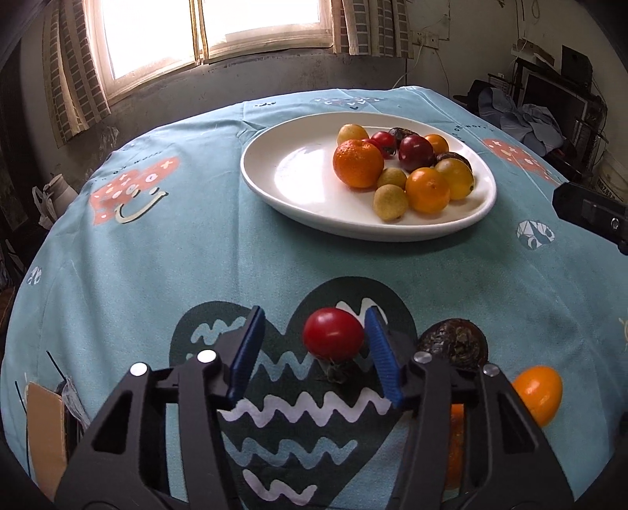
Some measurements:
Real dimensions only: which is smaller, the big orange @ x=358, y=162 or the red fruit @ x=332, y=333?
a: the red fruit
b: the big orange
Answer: a
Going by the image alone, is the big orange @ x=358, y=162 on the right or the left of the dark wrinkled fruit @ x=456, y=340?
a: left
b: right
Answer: a
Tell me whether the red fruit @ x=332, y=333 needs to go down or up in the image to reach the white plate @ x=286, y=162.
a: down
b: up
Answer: b
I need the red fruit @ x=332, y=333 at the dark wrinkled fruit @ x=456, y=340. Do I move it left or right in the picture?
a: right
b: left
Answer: a
